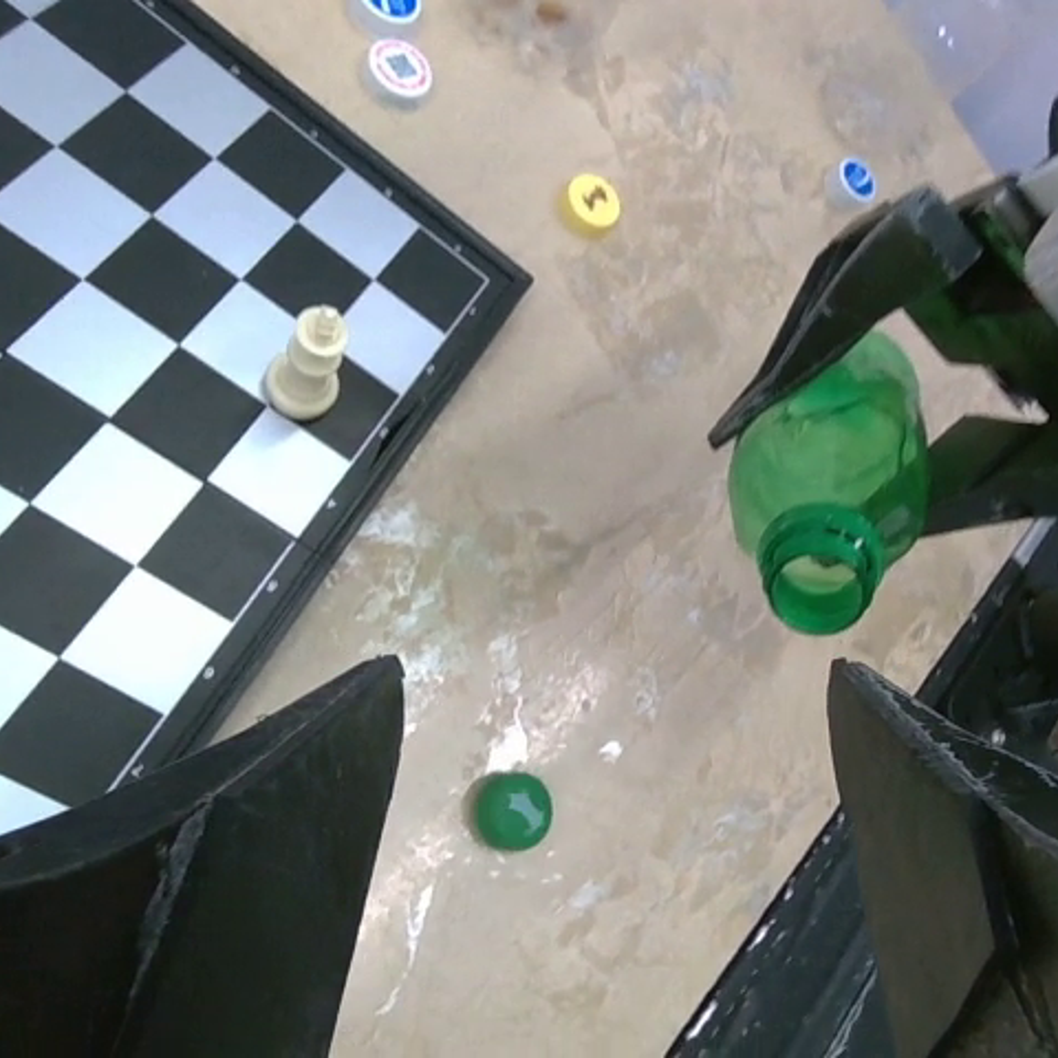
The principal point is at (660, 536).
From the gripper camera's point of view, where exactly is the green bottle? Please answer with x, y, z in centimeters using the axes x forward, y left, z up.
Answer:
(23.0, -4.5, 1.7)
